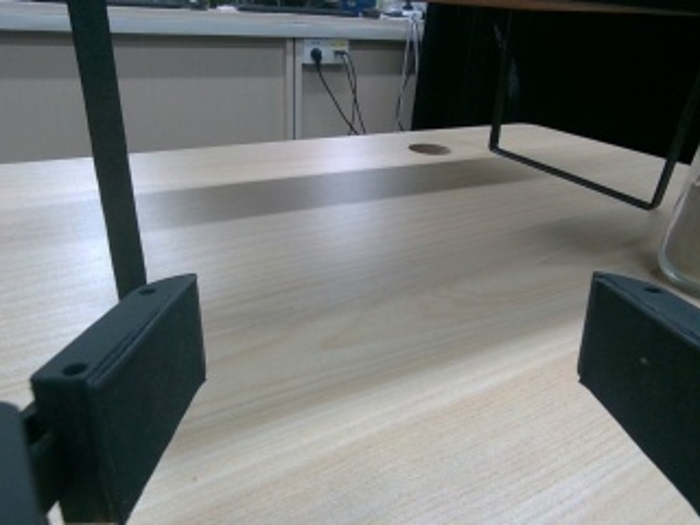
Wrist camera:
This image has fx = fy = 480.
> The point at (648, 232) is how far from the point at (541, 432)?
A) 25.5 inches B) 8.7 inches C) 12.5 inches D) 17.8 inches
B)
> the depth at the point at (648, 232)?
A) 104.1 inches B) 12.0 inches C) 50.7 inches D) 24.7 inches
B)
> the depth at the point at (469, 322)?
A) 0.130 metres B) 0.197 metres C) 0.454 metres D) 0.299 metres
B)
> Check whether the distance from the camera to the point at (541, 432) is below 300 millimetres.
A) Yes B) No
A)
